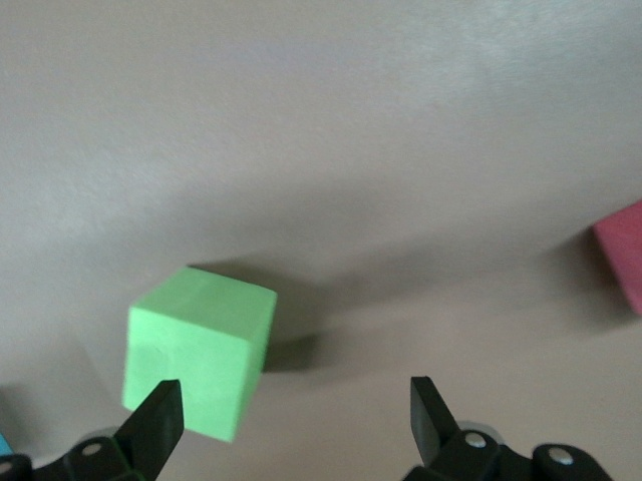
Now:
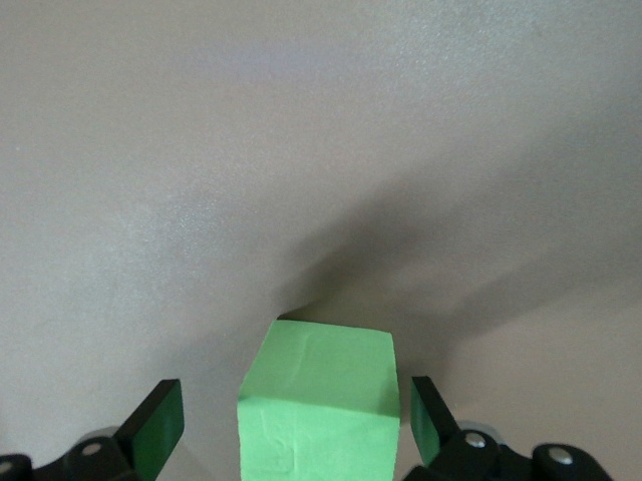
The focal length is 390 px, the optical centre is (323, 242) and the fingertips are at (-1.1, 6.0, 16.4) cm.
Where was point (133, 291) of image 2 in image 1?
[79, 219]
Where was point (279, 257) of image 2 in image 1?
[207, 221]
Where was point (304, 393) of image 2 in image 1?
[183, 316]
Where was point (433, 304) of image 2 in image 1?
[318, 279]
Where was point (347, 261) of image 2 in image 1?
[262, 235]
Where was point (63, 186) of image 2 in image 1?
[39, 116]
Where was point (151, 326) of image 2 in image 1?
[88, 253]
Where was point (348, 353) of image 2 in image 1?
[234, 298]
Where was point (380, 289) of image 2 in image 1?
[280, 260]
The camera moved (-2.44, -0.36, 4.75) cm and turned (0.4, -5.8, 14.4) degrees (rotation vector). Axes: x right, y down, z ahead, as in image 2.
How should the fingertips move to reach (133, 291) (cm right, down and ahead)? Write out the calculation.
Match in image 1: (79, 219)
Lens distortion: small
Without the rotation = (79, 219) rotated by (-0.4, 5.8, -14.4) degrees = (133, 276)
Disparity in y = 276 − 291 = -15 px
Pixels from centre = 276 − 242 = 34 px
Depth = (focal length × move down − pixels from centre × move ahead) / disparity = (390 × (-0.36) − 34 × 4.75) / (-15) = (-140.4 − 161.5) / (-15) = -301.9 / (-15) = 20.1 cm
Right of the camera = (x − centre x) × depth / focal length = (133 − 323) × 20.1 / 390 = -9.8 cm
Down from the camera = (y − centre y) × depth / focal length = (291 − 242) × 20.1 / 390 = 2.5 cm
From the fingertips = (right, down, depth) − fingertips = (-9.8, 2.5, 20.1) − (-1.1, 6.0, 16.4) = (-8.7, -3.5, 3.7) cm
Is that point where the fingertips would close? no
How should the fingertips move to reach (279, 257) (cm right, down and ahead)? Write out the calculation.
Match in image 1: (207, 221)
Lens distortion: small
Without the rotation = (207, 221) rotated by (-0.4, 5.8, -14.4) degrees = (247, 248)
Disparity in x = 247 − 279 = -32 px
Pixels from centre = 247 − 323 = -76 px
Depth = (focal length × move right − pixels from centre × move ahead) / disparity = (390 × (-2.44) − (-76) × 4.75) / (-32) = (-951.6 − (-361)) / (-32) = -590.6 / (-32) = 18.5 cm
Right of the camera = (x − centre x) × depth / focal length = (279 − 323) × 18.5 / 390 = -2.1 cm
Down from the camera = (y − centre y) × depth / focal length = (257 − 242) × 18.5 / 390 = 0.7 cm
From the fingertips = (right, down, depth) − fingertips = (-2.1, 0.7, 18.5) − (-1.1, 6.0, 16.4) = (-1.0, -5.3, 2.1) cm
Is that point where the fingertips would close? no
